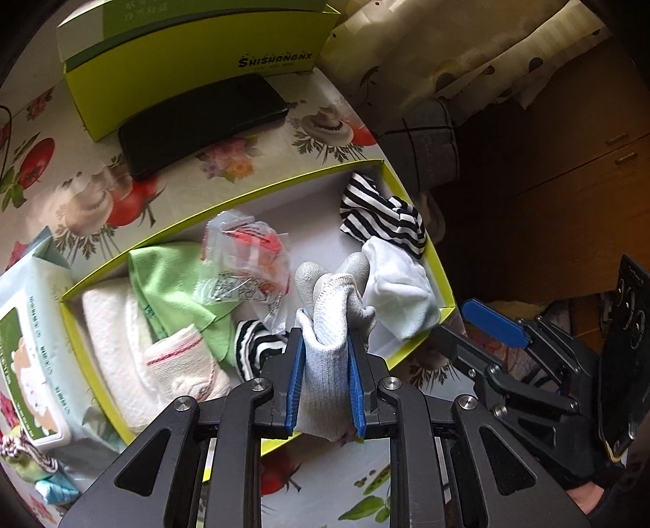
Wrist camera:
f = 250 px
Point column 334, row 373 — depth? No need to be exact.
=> 10 cm
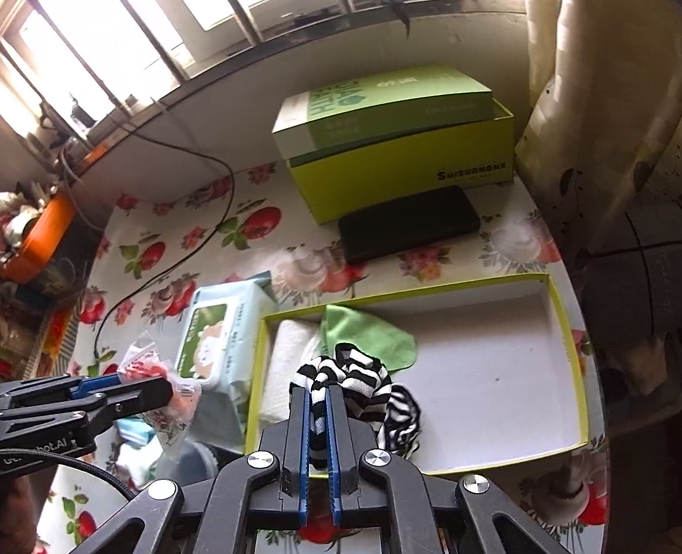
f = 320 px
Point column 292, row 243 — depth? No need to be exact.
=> 42 cm
